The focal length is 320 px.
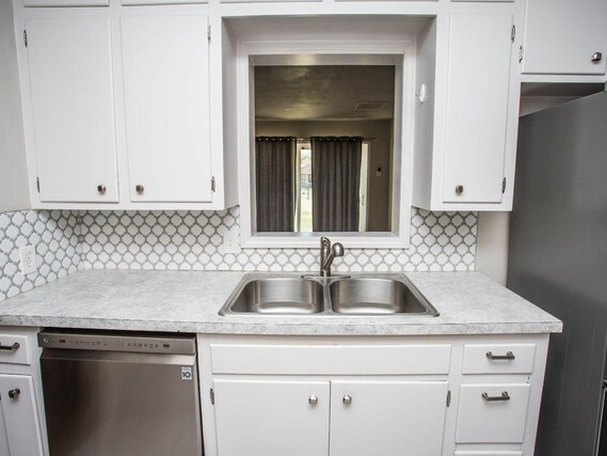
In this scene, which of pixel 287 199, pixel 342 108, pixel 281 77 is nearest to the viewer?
pixel 281 77

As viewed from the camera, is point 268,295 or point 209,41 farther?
point 268,295

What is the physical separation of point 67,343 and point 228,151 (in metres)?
0.99

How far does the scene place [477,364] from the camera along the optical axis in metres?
1.15

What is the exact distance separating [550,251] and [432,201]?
0.50 m

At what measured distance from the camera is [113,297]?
1.36 meters

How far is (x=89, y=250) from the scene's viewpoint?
5.84 feet

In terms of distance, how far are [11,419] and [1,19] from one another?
160 cm

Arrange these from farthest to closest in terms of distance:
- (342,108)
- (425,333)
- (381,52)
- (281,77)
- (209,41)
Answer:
(342,108) > (281,77) > (381,52) > (209,41) > (425,333)

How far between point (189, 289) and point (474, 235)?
1.46 meters

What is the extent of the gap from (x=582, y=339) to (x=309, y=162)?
16.7 ft

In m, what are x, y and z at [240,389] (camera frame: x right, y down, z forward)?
(-0.23, 0.59, 1.18)

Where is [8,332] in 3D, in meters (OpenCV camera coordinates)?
(-1.12, 0.40, 1.24)

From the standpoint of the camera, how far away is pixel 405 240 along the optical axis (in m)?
1.70

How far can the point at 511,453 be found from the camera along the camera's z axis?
120 cm

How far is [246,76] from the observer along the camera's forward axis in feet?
5.41

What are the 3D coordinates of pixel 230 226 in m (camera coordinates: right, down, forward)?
(-0.39, -0.01, 1.73)

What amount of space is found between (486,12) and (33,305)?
214cm

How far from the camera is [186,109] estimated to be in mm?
1368

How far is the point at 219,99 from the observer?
1.36m

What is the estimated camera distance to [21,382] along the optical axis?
1.25m

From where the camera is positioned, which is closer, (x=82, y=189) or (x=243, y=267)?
(x=82, y=189)

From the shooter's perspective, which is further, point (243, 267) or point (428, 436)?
point (243, 267)
